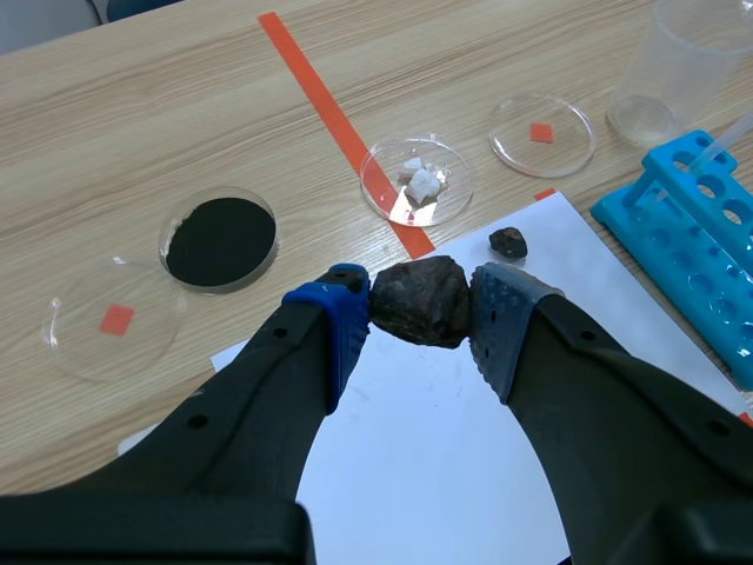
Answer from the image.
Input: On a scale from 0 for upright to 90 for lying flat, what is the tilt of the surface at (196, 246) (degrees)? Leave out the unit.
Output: 89
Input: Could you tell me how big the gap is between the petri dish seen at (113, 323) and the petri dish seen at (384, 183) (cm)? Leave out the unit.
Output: 15.6
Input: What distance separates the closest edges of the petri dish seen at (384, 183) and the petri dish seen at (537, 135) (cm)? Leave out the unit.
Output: 3.1
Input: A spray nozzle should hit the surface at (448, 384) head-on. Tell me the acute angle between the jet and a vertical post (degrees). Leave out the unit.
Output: 0
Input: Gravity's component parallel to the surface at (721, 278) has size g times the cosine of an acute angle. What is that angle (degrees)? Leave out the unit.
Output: 83
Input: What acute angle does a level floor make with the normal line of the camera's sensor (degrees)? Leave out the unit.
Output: 63
